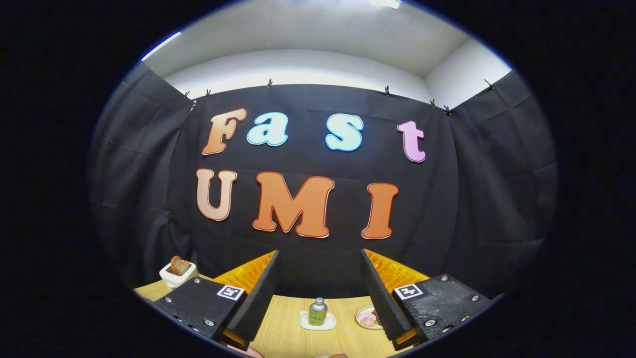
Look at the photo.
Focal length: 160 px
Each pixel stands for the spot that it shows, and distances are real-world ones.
The direct distance between the spot at pixel (345, 268) and the spot at pixel (446, 203) works out to 0.73 metres.
The distance from the camera to the spot at pixel (347, 267) is 0.71 metres.
The depth of the spot at pixel (345, 268) is 0.71 metres.
In camera coordinates, the spot at pixel (338, 263) has a depth of 0.72 metres.
The image puts the spot at pixel (446, 203) at a depth of 0.77 metres.
